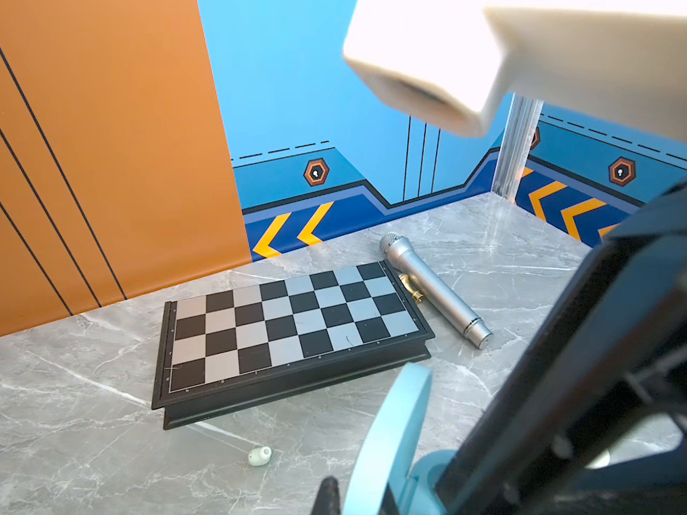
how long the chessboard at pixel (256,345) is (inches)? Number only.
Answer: 12.4
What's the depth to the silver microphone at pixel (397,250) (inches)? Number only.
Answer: 22.1
